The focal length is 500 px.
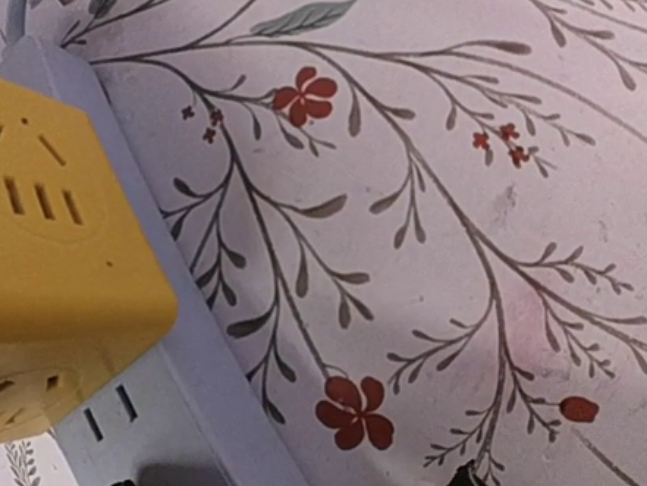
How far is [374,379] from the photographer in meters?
0.105

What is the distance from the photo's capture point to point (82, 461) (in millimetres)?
98

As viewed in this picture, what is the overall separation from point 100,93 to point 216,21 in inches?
1.59

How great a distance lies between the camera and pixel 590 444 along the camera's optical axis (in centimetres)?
8.8

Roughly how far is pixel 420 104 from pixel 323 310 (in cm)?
5.0

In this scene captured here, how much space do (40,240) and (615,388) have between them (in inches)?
4.26

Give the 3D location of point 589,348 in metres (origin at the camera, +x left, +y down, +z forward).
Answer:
(-0.054, 0.021, 0.090)

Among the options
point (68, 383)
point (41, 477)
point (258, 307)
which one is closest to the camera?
point (68, 383)

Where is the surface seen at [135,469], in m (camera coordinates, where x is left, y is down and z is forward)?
(0.039, 0.048, 0.093)

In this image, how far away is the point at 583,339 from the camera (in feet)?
0.297

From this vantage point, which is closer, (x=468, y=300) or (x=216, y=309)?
(x=468, y=300)

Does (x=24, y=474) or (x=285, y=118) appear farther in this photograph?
(x=24, y=474)

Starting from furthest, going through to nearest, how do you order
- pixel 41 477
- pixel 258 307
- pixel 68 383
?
pixel 41 477, pixel 258 307, pixel 68 383

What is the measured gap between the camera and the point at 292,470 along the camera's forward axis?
0.340 ft

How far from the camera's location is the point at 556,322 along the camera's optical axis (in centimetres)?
9.3

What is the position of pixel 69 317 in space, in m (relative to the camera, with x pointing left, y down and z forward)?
(0.037, 0.011, 0.066)

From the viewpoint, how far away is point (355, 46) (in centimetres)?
11.2

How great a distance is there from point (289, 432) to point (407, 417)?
2.8 centimetres

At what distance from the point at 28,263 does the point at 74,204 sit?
0.86 inches

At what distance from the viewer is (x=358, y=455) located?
0.343 feet

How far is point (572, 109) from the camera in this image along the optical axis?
0.094m

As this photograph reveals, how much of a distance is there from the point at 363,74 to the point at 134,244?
0.208 feet
